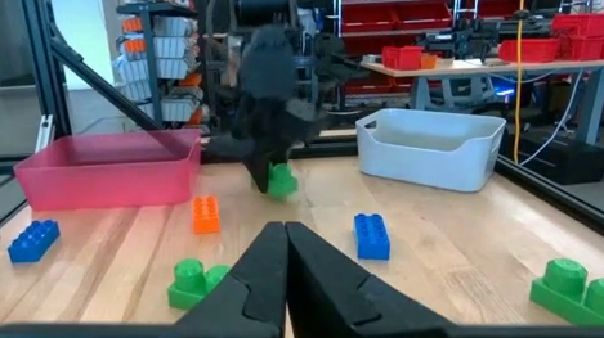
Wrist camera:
The span of the small blue block seen at (371, 229) from edge to edge is 1.3 inches.
Measured from the camera, the orange block seen at (205, 203) is 21.1 inches away.
The z-distance from the camera to the small blue block seen at (371, 229) is 17.7 inches.
